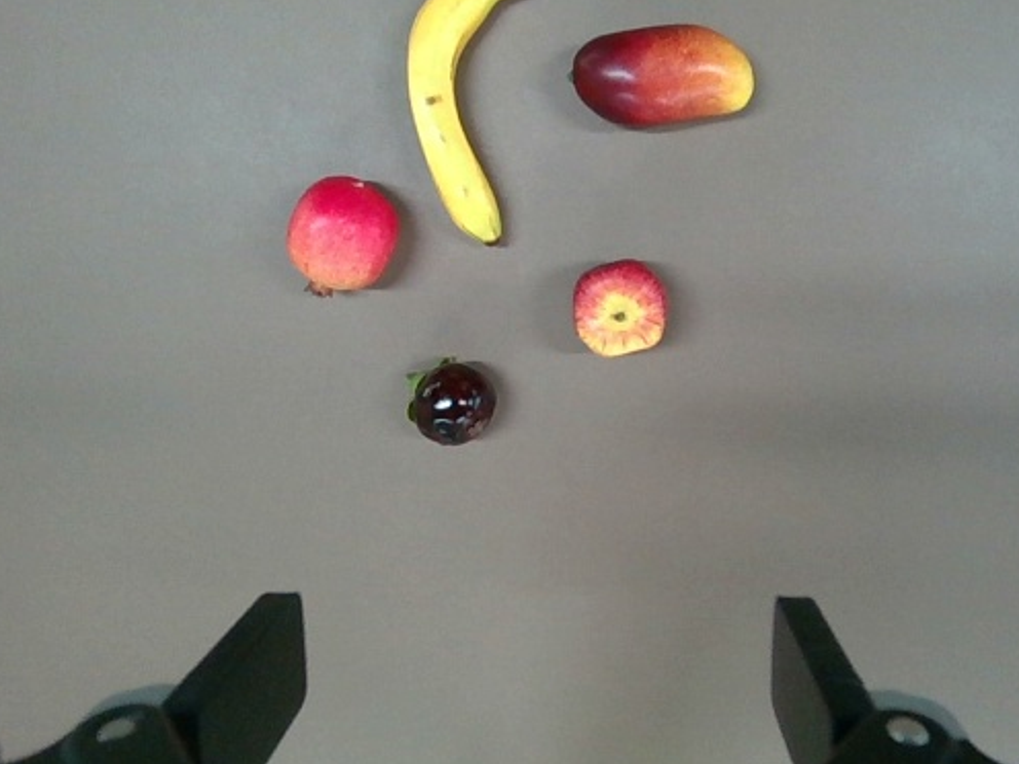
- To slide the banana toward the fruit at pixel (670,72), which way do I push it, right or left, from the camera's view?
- right
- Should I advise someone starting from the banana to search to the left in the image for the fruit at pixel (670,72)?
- no
